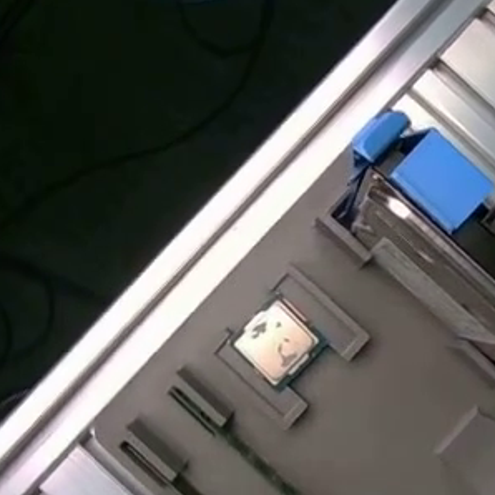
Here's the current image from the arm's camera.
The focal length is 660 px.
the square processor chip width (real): 1.3 inches
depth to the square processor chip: 13.0 inches
